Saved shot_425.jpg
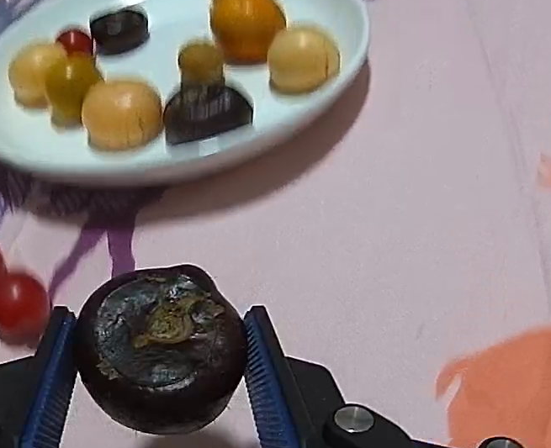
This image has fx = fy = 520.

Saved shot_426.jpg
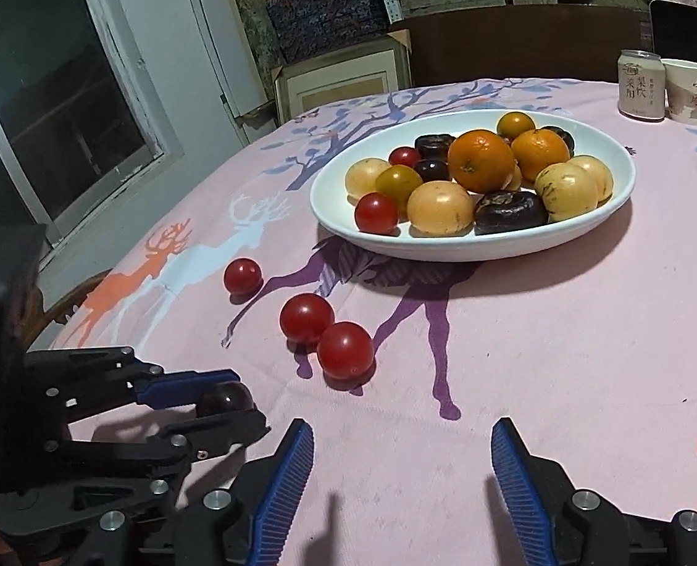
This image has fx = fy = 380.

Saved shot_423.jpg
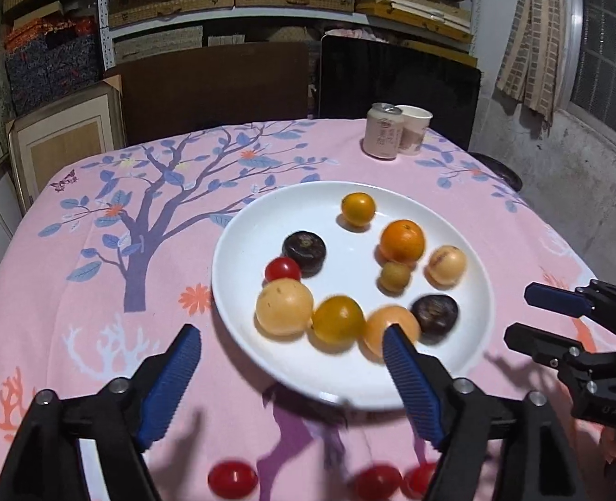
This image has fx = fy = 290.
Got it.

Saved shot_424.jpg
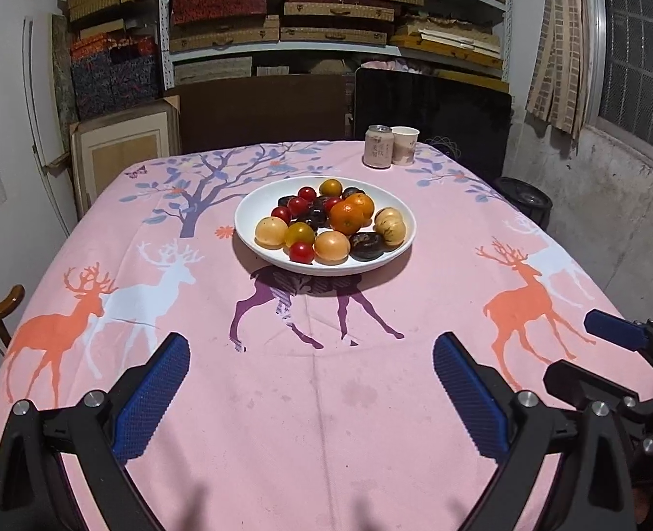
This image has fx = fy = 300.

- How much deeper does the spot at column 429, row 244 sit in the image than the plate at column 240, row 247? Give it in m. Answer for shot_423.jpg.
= 0.046
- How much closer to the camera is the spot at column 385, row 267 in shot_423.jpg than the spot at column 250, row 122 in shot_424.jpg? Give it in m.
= 1.059
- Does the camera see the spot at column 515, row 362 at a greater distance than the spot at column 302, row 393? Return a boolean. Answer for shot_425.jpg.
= True
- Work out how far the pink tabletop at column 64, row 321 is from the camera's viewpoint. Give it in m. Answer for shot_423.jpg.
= 0.190
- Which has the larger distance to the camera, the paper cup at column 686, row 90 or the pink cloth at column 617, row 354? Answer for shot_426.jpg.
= paper cup
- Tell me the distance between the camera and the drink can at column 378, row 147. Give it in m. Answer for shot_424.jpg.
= 0.619
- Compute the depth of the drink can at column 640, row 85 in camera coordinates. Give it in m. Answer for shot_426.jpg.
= 0.316
